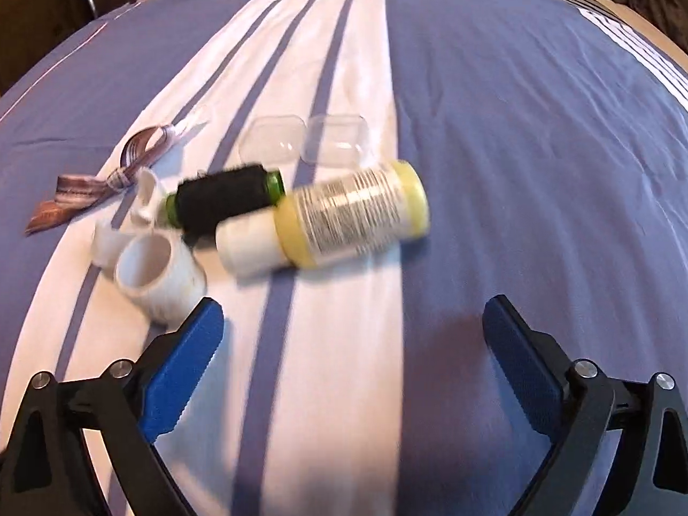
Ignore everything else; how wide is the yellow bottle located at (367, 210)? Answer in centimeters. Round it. The yellow bottle located at (367, 210): about 3 cm.
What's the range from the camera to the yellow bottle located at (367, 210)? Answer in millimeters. 117 mm or so.
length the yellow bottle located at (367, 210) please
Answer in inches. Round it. Estimated 3 in.
